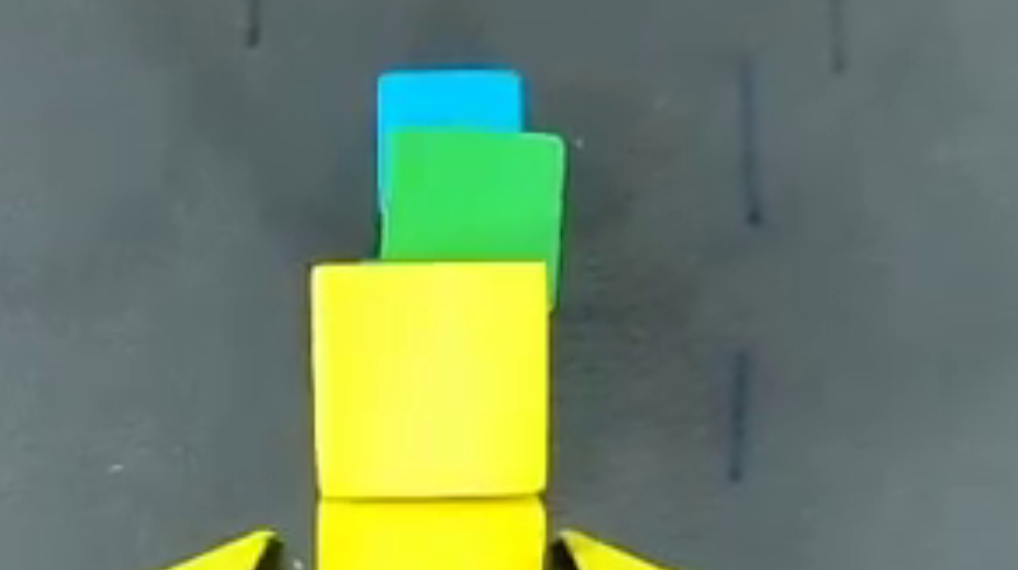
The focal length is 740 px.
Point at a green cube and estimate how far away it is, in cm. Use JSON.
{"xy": [470, 194], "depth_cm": 12.1}
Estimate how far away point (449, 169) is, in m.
0.12
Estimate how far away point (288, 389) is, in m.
0.18
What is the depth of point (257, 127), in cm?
17.7
